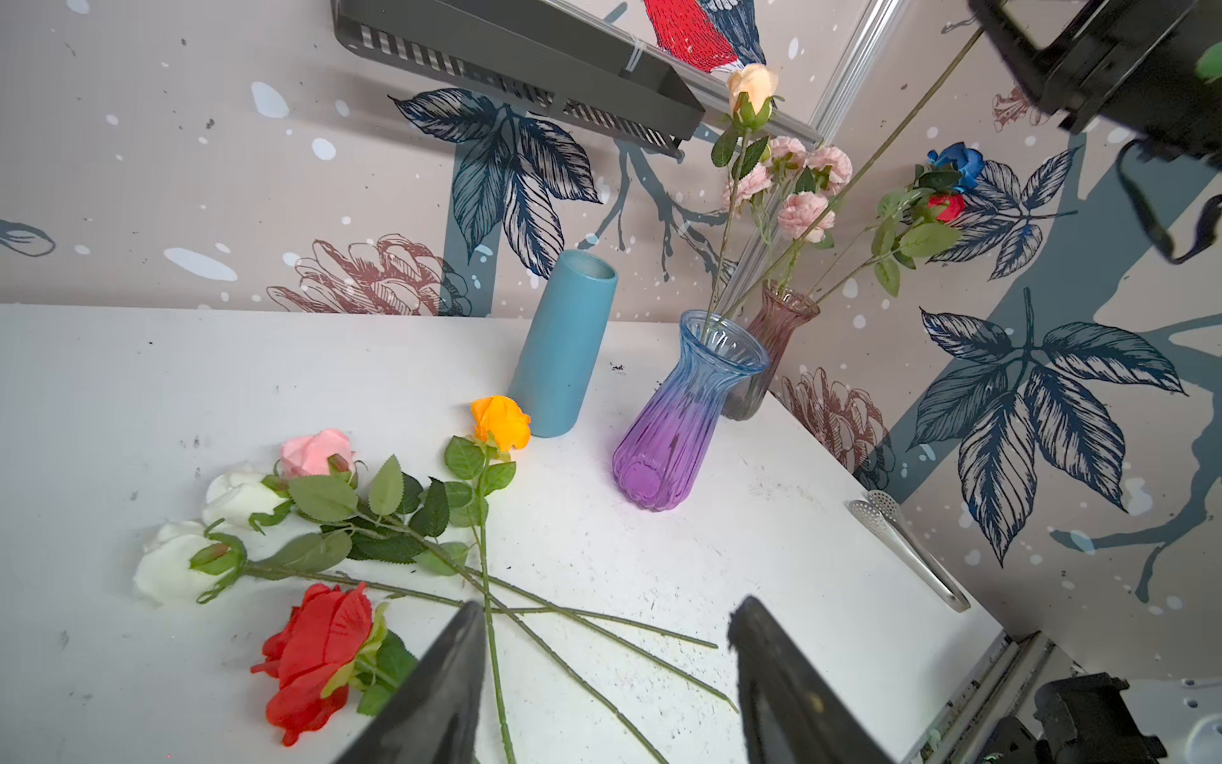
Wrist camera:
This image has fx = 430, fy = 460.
Hey, can you tell me if the matte blue cylindrical vase at 557,356 is narrower than 5 centimetres? -> No
From the camera's view, to reach the matte blue cylindrical vase at 557,356, which way must the red rose at 324,635 travel horizontally? -> right
Tell me whether the red rose at 324,635 has to head closer to the camera or farther from the camera to reach the matte blue cylindrical vase at 557,356. -> farther
Relative to the photo, should the red rose at 324,635 be pushed down or up so it arrives at the matte blue cylindrical vase at 557,356? -> up
